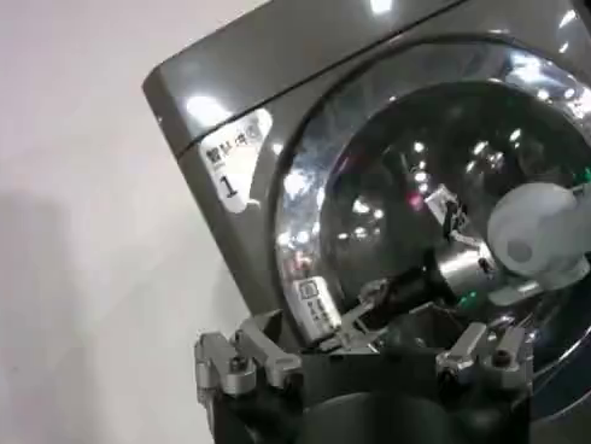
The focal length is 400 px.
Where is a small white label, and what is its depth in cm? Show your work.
Pixel: (229, 147)
Opposite edges: (200, 147), (255, 162)
Apparent size = √((255 - 200)² + (162 - 147)²) = 57 px
Actual size ≈ 9.0 cm
Distance from the camera = focal length · actual size / apparent size = 400 · 9.0 / 57 = 63.2 cm
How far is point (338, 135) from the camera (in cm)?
60.5
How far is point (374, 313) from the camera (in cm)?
47.6
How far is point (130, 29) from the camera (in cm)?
133.7
